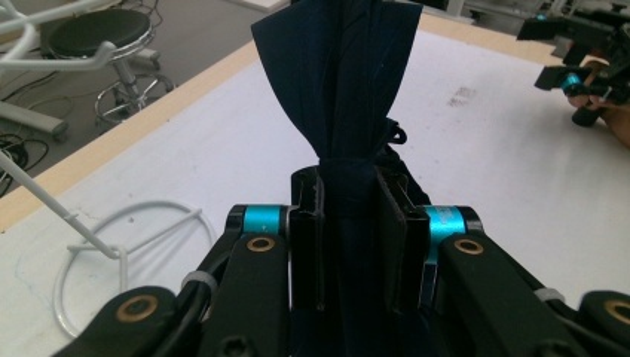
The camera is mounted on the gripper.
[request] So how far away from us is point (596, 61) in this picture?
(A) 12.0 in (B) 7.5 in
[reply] A
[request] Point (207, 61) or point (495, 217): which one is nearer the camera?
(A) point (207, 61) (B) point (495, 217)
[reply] B
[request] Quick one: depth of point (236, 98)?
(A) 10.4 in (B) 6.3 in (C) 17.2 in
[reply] C
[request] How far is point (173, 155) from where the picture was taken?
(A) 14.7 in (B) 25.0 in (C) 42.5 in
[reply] A
